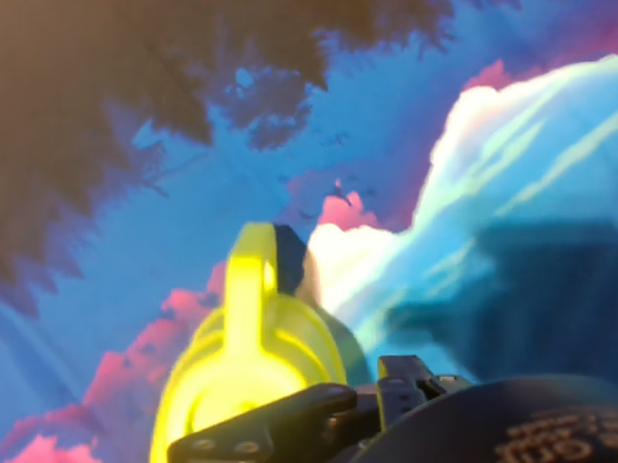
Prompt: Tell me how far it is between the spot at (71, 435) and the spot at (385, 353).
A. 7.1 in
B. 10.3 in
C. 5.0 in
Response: B

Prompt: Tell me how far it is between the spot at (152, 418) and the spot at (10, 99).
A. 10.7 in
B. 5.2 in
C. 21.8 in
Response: A

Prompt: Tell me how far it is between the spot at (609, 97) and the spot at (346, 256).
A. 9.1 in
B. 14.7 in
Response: A

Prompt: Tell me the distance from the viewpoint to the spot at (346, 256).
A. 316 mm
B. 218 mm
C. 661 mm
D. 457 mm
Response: D

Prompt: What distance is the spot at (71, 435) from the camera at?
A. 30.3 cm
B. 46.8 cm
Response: B

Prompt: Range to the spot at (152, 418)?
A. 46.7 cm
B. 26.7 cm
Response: A

